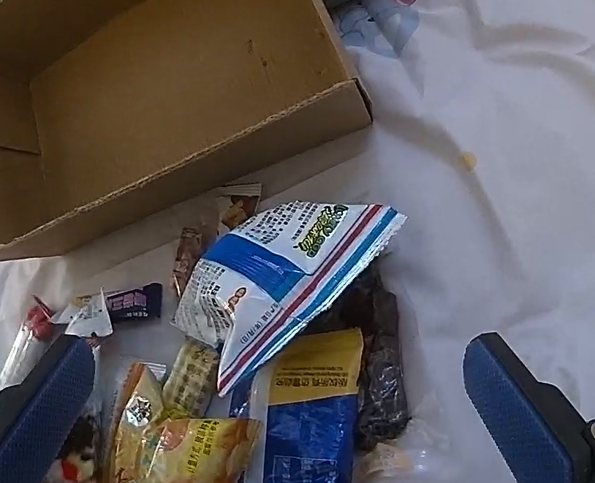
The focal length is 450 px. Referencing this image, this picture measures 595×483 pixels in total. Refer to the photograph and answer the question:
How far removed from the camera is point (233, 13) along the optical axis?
0.299 metres

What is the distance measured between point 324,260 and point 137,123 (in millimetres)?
213

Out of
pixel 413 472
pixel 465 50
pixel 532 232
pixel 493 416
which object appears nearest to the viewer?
pixel 493 416

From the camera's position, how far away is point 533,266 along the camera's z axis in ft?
0.652

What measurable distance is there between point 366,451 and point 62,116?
1.143 feet

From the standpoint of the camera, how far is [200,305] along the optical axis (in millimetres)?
198

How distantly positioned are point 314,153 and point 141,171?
0.436 ft

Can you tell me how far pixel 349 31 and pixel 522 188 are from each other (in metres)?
0.176

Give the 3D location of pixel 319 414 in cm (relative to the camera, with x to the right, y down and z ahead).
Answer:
(1.0, 7.8, 19.2)

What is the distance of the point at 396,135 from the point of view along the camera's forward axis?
0.846ft

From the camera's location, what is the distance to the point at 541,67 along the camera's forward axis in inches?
8.93

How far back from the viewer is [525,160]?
0.705ft

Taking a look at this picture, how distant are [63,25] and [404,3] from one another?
271 mm

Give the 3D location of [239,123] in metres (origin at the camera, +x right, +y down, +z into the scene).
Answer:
(-0.039, -0.080, 0.298)

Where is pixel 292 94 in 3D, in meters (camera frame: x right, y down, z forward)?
(-0.003, -0.097, 0.288)

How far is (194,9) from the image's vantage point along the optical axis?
1.006ft

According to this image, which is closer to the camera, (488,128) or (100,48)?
(488,128)

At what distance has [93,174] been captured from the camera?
0.331 metres

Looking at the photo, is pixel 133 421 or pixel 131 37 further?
pixel 131 37

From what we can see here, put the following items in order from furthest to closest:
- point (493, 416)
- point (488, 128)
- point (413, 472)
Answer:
point (488, 128) → point (413, 472) → point (493, 416)

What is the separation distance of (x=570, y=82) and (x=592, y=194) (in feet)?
0.232

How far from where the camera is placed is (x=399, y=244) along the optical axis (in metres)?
0.232

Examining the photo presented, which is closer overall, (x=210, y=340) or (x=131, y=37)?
(x=210, y=340)
